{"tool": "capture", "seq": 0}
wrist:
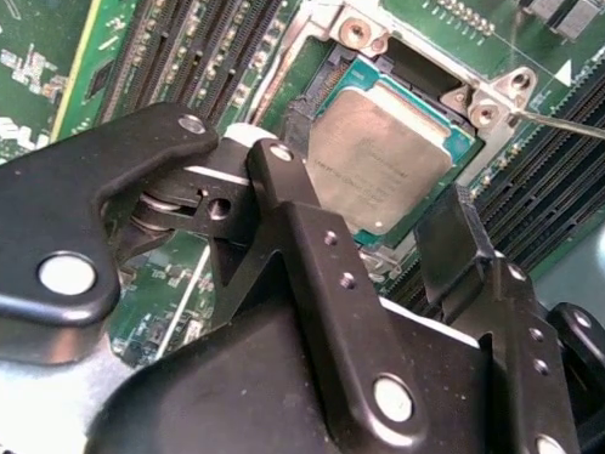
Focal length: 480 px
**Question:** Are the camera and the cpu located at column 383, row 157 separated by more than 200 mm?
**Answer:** no

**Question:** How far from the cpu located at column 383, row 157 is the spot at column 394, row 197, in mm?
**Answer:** 15 mm

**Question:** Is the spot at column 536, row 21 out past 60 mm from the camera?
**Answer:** yes

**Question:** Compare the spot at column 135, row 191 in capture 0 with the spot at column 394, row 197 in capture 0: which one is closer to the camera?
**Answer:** the spot at column 135, row 191 in capture 0

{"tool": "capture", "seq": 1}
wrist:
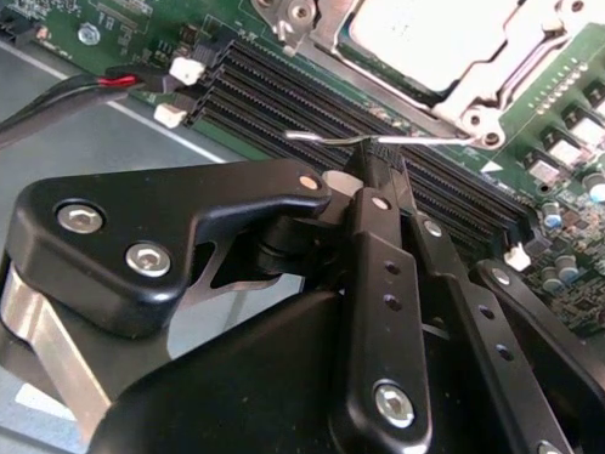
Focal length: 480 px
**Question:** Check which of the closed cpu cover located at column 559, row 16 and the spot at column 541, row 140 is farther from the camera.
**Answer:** the spot at column 541, row 140

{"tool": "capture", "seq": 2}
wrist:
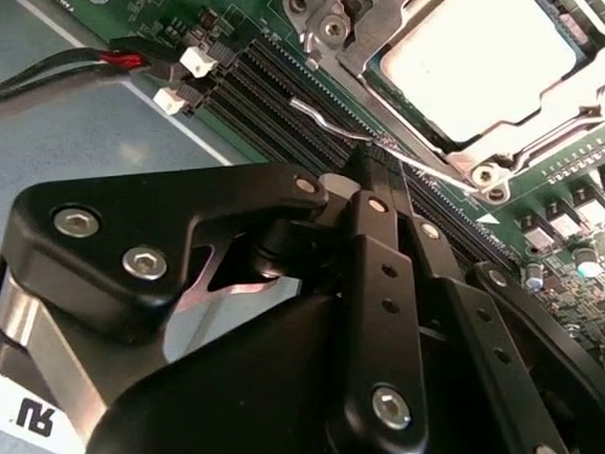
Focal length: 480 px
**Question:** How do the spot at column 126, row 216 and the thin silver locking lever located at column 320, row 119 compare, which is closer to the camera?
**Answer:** the spot at column 126, row 216

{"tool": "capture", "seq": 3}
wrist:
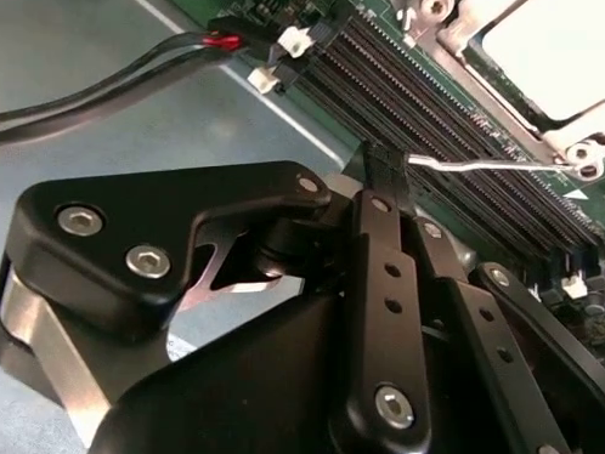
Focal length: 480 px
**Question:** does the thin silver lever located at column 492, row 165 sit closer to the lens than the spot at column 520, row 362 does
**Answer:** no

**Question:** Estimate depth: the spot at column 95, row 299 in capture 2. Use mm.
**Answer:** 71 mm

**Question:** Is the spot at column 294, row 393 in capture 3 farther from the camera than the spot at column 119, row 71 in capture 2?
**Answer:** no

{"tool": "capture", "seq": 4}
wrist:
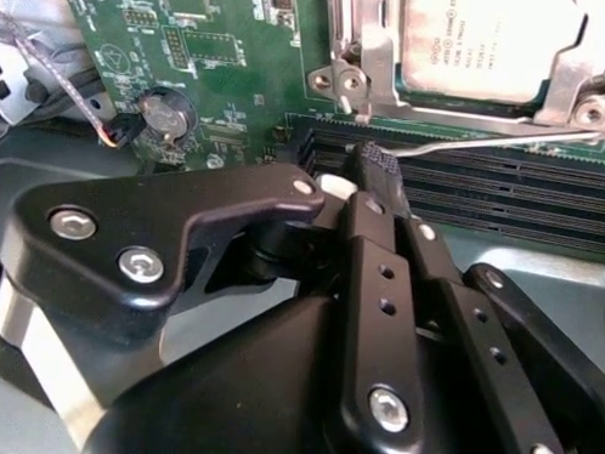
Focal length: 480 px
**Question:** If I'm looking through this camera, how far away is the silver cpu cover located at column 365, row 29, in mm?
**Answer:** 131 mm

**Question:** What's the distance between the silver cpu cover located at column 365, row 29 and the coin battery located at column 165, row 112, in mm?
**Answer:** 91 mm

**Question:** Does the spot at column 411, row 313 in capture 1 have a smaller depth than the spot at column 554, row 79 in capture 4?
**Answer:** yes

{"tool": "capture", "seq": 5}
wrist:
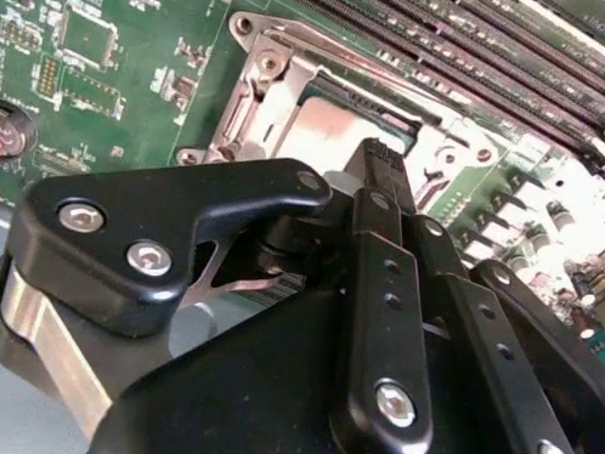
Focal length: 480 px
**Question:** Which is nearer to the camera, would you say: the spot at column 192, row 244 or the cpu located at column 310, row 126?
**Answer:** the spot at column 192, row 244

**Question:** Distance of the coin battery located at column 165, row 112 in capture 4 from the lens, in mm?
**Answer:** 187 mm

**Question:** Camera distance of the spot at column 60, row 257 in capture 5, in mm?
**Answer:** 71 mm

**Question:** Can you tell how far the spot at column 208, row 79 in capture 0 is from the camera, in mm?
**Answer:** 140 mm

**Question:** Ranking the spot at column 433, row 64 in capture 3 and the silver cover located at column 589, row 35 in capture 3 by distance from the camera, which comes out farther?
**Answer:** the spot at column 433, row 64 in capture 3

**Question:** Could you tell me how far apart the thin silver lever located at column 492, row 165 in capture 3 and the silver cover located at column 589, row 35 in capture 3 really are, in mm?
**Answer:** 56 mm

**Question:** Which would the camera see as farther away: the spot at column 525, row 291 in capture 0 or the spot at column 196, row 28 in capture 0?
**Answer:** the spot at column 196, row 28 in capture 0

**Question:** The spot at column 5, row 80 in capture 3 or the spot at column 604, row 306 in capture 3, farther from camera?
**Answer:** the spot at column 604, row 306 in capture 3

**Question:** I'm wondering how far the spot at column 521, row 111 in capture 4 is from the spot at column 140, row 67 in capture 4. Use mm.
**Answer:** 138 mm

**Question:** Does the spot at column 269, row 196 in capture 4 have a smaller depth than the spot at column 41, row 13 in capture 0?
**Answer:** yes

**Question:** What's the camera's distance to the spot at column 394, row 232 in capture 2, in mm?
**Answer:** 114 mm

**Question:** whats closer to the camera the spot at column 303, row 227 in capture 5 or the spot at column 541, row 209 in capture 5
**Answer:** the spot at column 303, row 227 in capture 5

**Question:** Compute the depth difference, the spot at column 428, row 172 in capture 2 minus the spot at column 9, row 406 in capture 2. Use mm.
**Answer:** 57 mm

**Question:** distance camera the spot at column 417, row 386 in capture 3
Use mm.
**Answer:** 69 mm

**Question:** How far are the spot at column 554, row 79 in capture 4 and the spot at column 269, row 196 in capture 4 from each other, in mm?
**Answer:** 82 mm

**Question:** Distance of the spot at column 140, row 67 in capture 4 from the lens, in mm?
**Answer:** 184 mm

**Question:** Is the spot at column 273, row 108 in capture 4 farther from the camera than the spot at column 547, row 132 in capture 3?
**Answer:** yes

